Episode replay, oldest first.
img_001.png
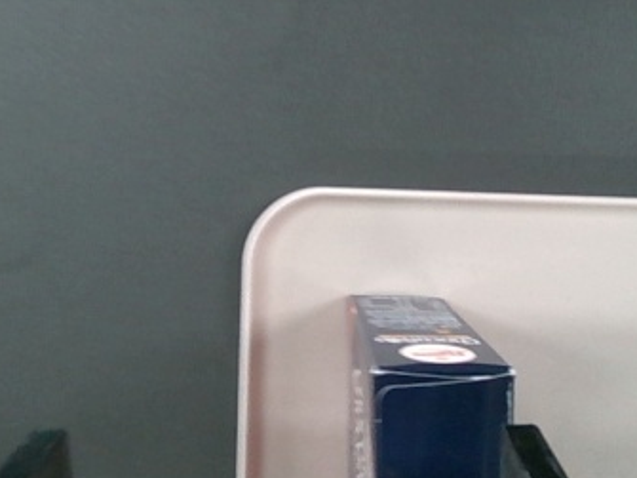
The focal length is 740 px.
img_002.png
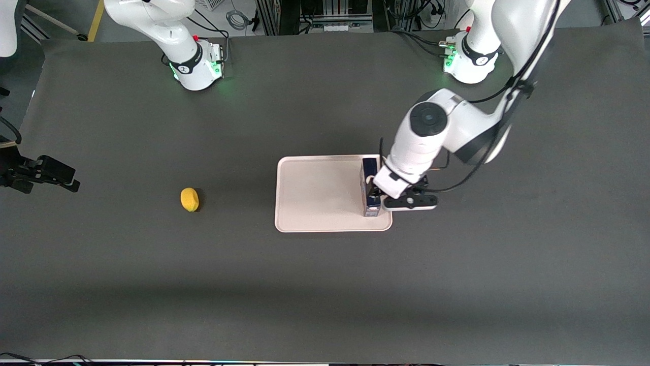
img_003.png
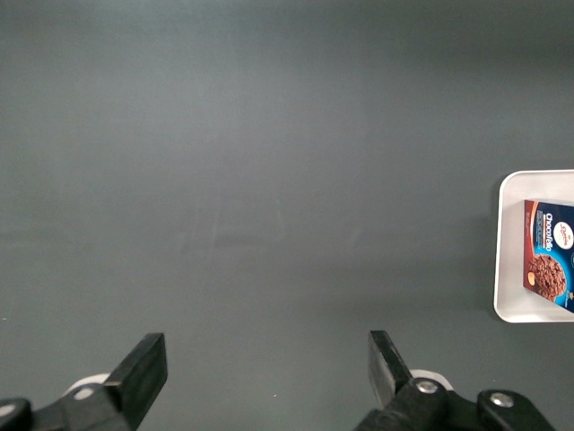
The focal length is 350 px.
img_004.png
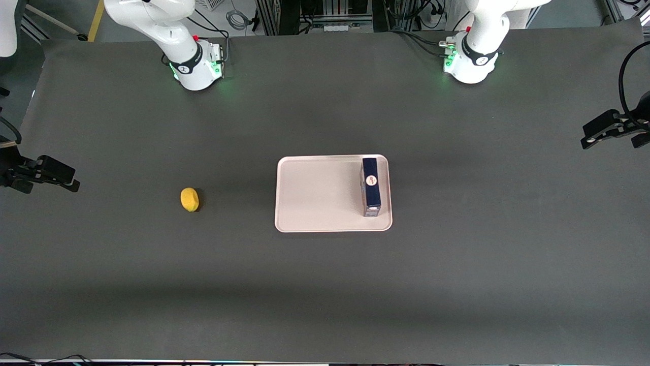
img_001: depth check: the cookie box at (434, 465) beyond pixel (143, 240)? nope
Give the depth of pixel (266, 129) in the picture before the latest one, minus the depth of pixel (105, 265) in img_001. 10.4 inches
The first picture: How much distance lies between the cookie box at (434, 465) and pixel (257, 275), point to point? around 5.6 inches
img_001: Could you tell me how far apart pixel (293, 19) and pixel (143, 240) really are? around 4.4 inches
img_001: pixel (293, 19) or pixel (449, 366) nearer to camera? pixel (449, 366)
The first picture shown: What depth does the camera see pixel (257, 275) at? around 12.3 inches
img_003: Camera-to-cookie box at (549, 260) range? around 21.1 inches
